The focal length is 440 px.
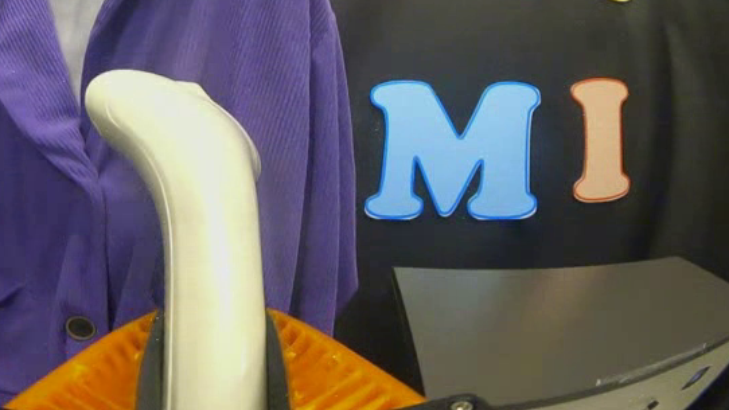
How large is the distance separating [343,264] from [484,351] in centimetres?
17.5

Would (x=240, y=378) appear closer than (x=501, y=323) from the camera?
Yes

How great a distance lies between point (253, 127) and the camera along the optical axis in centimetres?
25.8

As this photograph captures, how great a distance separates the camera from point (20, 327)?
0.248 meters

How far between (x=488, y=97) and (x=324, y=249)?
25.96 inches

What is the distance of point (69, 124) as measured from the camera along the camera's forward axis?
231 millimetres

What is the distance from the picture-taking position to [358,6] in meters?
0.794

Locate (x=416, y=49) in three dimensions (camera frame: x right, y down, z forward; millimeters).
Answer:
(116, -335, 812)

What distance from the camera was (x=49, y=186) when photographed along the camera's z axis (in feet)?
0.770

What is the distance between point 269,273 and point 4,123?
0.222 m

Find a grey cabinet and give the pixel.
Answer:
(568,342)

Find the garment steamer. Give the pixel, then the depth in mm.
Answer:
(205, 295), 114 mm

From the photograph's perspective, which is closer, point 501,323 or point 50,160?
point 50,160

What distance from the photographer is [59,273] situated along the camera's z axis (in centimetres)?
24.5

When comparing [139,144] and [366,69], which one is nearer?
[139,144]

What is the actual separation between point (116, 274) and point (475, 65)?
78.1 centimetres

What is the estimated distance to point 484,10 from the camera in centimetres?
81.4

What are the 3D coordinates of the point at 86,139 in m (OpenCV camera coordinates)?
(-0.175, -0.044, 0.237)

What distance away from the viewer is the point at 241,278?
12.1 centimetres
